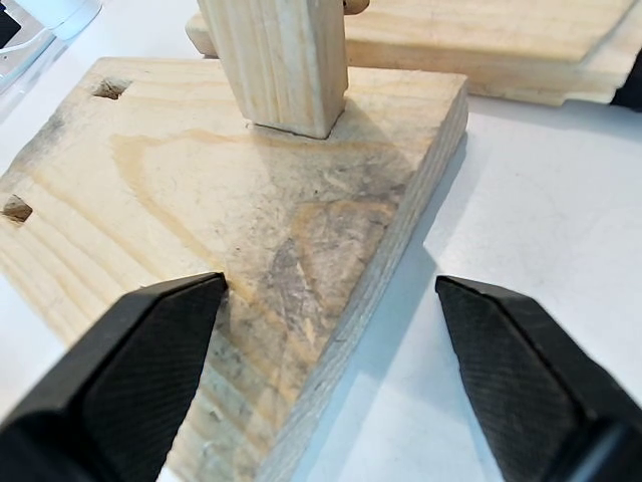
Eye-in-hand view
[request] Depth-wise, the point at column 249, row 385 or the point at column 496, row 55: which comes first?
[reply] point at column 249, row 385
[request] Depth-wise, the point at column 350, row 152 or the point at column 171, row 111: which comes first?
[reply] point at column 350, row 152
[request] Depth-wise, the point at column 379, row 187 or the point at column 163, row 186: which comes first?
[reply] point at column 379, row 187
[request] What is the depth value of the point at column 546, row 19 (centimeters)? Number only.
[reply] 10.9
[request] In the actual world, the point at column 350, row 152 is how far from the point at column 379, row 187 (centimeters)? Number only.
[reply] 1.8
